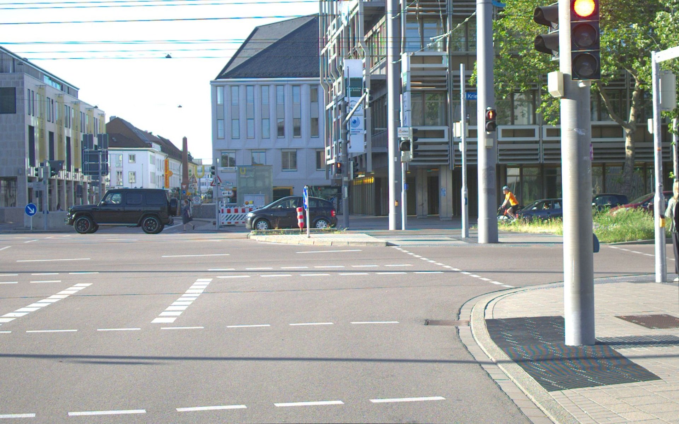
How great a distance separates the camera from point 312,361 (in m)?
10.6

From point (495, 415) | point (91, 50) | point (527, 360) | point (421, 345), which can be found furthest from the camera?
point (91, 50)

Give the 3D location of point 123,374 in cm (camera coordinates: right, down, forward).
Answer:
(-175, 136, 990)

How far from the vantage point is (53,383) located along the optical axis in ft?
30.8

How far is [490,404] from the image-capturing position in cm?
855

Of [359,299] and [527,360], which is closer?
[527,360]

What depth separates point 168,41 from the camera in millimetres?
34024

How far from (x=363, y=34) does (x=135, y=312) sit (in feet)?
191

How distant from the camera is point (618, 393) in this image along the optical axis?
28.9 feet

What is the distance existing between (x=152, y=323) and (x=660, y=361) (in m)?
5.78

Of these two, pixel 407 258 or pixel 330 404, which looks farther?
pixel 407 258

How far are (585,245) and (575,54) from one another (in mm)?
34215

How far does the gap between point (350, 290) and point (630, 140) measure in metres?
52.2

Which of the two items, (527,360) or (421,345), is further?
(421,345)

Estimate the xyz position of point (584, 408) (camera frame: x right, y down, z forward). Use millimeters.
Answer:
(1691, 1365, 8281)

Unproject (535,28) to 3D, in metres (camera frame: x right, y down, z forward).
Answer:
(9.48, -8.49, 57.80)

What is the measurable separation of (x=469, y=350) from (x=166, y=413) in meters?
4.00

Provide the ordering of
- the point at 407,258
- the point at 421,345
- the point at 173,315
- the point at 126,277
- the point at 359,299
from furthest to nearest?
the point at 407,258, the point at 126,277, the point at 359,299, the point at 173,315, the point at 421,345

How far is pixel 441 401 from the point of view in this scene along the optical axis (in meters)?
8.65

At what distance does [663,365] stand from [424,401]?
8.69ft

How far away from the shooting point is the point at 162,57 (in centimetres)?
3696

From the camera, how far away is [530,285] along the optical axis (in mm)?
18956

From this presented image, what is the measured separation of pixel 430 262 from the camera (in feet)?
78.1
